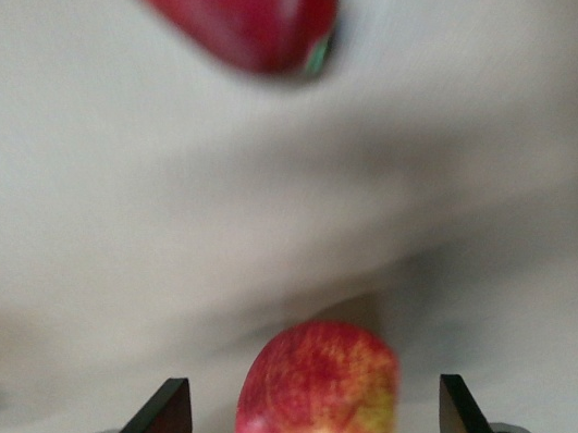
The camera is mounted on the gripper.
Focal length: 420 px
Prompt: Could you work out how far sideways the hand needs to shift to line up with the dark red fruit at pixel <233, 10> in metres? Round it. Tell me briefly.
Response: 0.02 meters to the left, more or less.

Prompt: In the gripper frame, how far must I translate up or down so I'm aligned with the dark red fruit at pixel <233, 10> in metres? Round it. Answer in a sentence.
Response: Shift 0.13 meters up to line up.

